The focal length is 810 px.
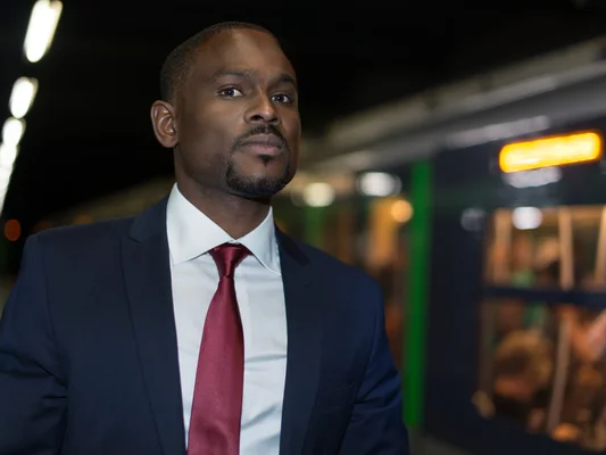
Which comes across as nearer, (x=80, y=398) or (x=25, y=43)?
(x=80, y=398)

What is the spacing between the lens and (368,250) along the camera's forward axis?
5516mm

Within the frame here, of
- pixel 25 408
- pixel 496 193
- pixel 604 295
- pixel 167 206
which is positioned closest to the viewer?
pixel 25 408

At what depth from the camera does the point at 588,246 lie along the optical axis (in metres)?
3.50

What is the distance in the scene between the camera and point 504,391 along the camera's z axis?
13.4 ft

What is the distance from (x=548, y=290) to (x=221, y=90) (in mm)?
2830

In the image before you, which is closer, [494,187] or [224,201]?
[224,201]

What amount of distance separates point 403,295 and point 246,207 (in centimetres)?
388

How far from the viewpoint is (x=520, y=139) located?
4108 millimetres

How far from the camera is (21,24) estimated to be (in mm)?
5159

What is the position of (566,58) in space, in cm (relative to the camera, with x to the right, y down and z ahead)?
(130, -83, 399)

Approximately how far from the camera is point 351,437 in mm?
1404

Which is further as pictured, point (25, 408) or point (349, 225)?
point (349, 225)

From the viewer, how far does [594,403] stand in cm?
341

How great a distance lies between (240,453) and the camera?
4.05 ft

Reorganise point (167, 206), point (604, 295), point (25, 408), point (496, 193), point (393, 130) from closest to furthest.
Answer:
point (25, 408), point (167, 206), point (604, 295), point (496, 193), point (393, 130)

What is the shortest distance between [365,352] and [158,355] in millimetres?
371

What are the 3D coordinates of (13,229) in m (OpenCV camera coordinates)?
(-7.41, 0.04, 20.54)

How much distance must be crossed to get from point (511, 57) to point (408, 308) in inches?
87.0

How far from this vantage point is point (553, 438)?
12.0 ft

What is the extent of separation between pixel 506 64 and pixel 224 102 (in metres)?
5.05

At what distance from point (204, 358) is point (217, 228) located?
0.23 m

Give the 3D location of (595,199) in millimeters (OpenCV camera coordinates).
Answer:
(1276, -122, 3533)
